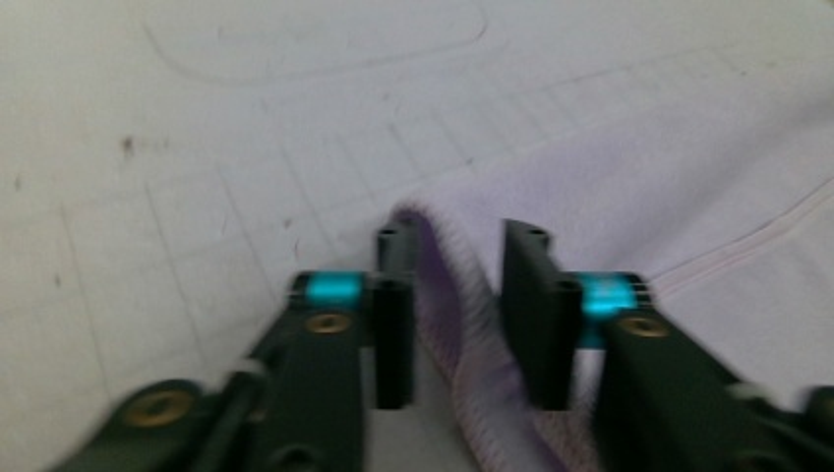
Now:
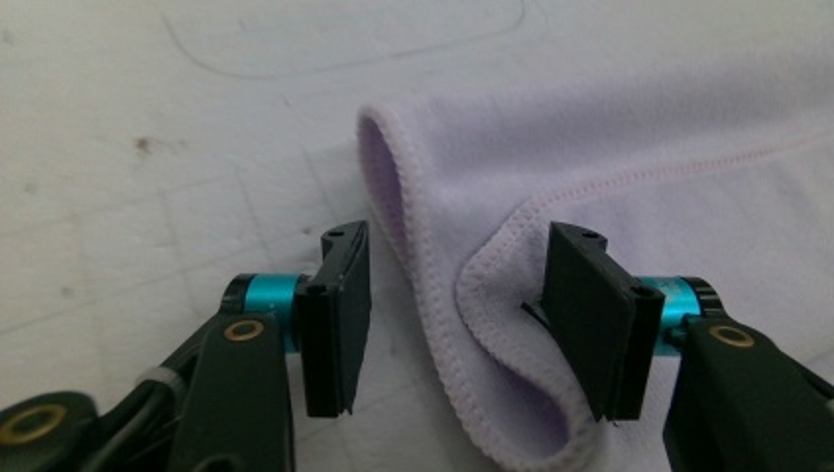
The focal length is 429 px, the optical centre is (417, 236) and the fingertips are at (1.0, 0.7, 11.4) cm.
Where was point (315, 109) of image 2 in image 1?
[292, 111]
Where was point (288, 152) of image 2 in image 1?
[267, 151]
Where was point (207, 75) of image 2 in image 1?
[188, 80]
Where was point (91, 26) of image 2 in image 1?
[72, 32]
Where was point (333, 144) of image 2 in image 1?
[310, 144]
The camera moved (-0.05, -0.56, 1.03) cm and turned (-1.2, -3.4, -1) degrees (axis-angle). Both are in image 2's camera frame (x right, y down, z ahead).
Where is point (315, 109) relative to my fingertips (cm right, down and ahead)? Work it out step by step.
Match in image 1: (292, 111)
Lens distortion: small
Without the rotation = (292, 111) rotated by (1.2, 3.4, 1) degrees = (321, 101)
Parallax in y = 101 − 109 = -8 px, too small to triangulate
Estimated depth ≈ 13.7 cm
Right of the camera = (x − centre x) × depth / focal length = (315 − 417) × 13.7 / 429 = -3.3 cm
Down from the camera = (y − centre y) × depth / focal length = (109 − 236) × 13.7 / 429 = -4.1 cm
Offset = (right, down, depth) − fingertips = (-3.3, -4.1, 13.7) − (1.0, 0.7, 11.4) = (-4.3, -4.8, 2.3) cm
Between the fingers? no
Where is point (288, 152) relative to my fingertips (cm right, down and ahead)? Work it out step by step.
Match in image 1: (267, 151)
Lens distortion: small
Without the rotation = (267, 151) rotated by (1.2, 3.4, 1) degrees = (296, 141)
Parallax in y = 141 − 152 = -11 px
Pixels from centre = 141 − 236 = -95 px
Depth = (focal length × move down − pixels from centre × move ahead) / parallax = (429 × (-0.56) − (-95) × 1.03) / (-11) = (-240.24 − (-97.85)) / (-11) = -142.39 / (-11) = 12.9 cm
Right of the camera = (x − centre x) × depth / focal length = (288 − 417) × 12.9 / 429 = -3.9 cm
Down from the camera = (y − centre y) × depth / focal length = (152 − 236) × 12.9 / 429 = -2.5 cm
Offset = (right, down, depth) − fingertips = (-3.9, -2.5, 12.9) − (1.0, 0.7, 11.4) = (-4.9, -3.2, 1.5) cm
Between the fingers? no
